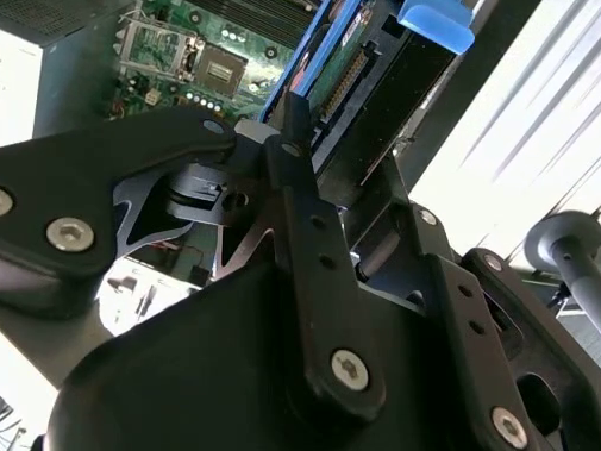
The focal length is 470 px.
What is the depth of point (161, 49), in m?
0.439
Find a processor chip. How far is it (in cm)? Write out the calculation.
Pixel: (220, 68)
Opposite edges: (198, 61), (241, 79)
Apparent size = √((241 − 198)² + (79 − 61)²) = 47 px
Actual size ≈ 4.3 cm
Depth = focal length × actual size / apparent size = 470 × 4.3 / 47 = 43.0 cm
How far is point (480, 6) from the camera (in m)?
0.253
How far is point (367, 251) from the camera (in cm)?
12.9
